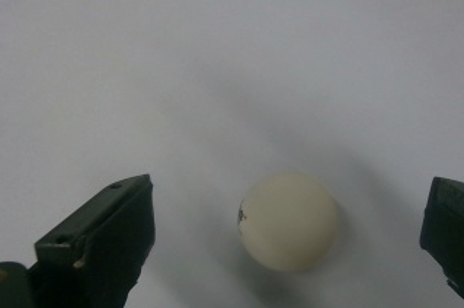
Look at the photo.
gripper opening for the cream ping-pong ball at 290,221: 3.9 centimeters
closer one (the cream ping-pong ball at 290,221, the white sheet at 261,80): the cream ping-pong ball
